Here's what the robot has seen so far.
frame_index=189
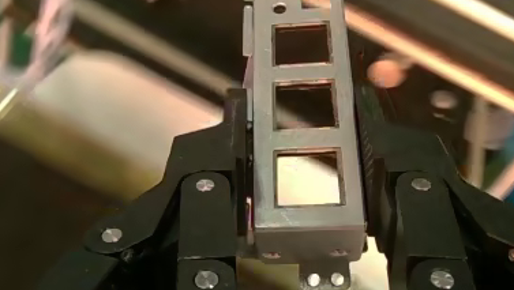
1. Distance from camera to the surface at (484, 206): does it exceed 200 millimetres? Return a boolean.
False
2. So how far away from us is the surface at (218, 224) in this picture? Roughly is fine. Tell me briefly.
The surface at (218, 224) is at a depth of 110 millimetres.
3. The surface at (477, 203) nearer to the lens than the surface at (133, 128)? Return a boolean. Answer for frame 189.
True
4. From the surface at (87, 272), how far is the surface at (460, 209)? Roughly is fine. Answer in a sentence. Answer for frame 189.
A straight line from the surface at (87, 272) to the surface at (460, 209) would be 70 millimetres long.
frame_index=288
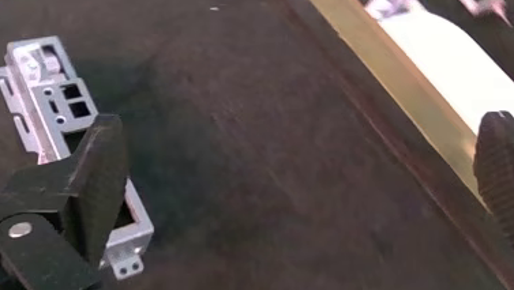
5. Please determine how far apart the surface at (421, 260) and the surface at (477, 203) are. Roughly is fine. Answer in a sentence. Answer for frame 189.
The surface at (477, 203) lies at a distance from the surface at (421, 260) of about 22 millimetres.
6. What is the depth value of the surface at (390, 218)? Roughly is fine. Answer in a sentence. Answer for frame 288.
The surface at (390, 218) lies at roughly 356 millimetres from the camera.
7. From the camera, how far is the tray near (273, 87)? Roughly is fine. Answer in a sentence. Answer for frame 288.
The picture puts the tray near (273, 87) at a depth of 378 millimetres.
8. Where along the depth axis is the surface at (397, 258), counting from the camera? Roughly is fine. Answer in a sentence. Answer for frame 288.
The estimated depth of the surface at (397, 258) from the camera is 344 millimetres.
